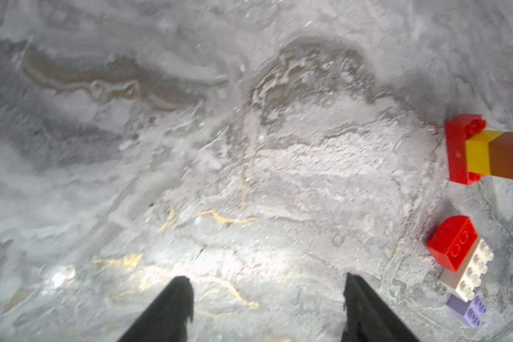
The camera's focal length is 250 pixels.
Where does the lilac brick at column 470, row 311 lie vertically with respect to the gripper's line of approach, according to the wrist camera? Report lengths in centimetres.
Down 20 cm

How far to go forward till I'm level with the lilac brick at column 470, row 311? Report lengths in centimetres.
12 cm

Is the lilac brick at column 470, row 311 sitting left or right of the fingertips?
Right

